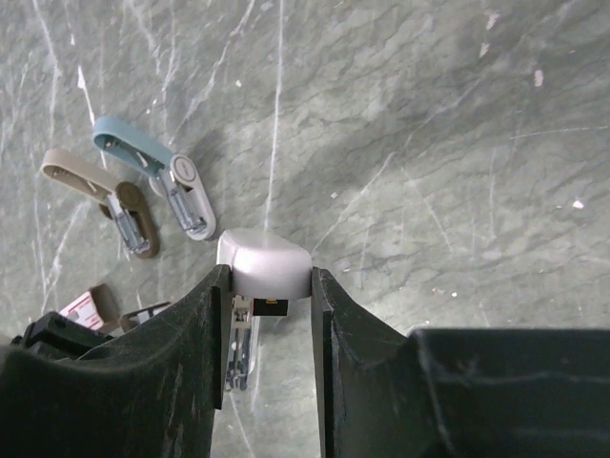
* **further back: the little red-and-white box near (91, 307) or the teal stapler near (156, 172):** The little red-and-white box.
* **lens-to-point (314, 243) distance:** 11 in.
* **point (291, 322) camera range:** 12 in.
